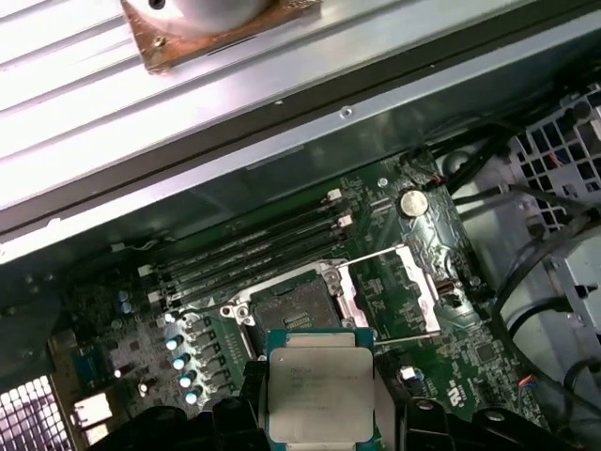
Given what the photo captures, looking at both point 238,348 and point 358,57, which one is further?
point 358,57

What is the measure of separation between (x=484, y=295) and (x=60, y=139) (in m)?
0.364

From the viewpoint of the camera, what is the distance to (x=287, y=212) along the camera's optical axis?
0.282 m

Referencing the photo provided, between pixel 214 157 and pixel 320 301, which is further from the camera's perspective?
pixel 320 301

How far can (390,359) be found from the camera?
0.268 meters

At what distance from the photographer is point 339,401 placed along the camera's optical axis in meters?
0.149

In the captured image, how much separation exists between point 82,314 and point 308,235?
0.182 m

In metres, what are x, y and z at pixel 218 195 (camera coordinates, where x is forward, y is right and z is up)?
(0.207, -0.045, 0.019)

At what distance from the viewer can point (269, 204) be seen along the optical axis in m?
0.283

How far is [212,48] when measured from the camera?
312 millimetres

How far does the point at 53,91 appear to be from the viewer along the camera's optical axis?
31.5cm

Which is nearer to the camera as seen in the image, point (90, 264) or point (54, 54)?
point (90, 264)

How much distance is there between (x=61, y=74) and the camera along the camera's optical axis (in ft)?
1.036

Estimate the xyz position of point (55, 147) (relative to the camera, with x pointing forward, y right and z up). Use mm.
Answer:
(312, -205, 70)

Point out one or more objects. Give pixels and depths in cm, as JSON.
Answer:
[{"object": "cpu cover", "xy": [405, 292], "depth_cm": 27.9}]

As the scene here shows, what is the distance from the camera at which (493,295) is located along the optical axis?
0.274 meters

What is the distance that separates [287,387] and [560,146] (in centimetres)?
23.2

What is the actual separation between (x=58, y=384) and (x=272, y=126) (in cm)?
23.5
